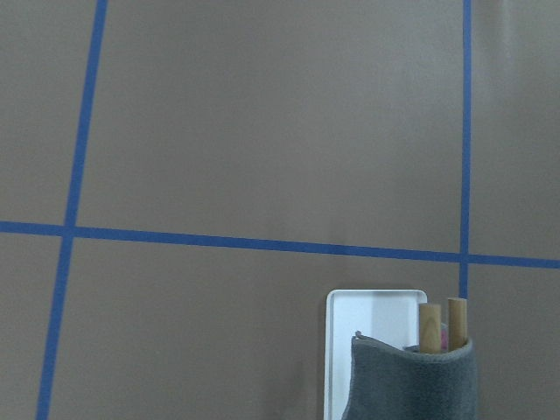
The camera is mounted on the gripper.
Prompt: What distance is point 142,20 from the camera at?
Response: It's roughly 15.7 in from the lens.

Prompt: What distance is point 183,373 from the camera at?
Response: It's roughly 14.7 in from the lens.

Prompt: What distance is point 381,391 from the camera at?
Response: It's roughly 12.3 in from the lens.

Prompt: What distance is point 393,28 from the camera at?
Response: It's roughly 17.8 in from the lens.

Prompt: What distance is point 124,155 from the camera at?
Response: It's roughly 15.0 in from the lens.

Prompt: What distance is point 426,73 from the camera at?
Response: It's roughly 17.9 in from the lens.

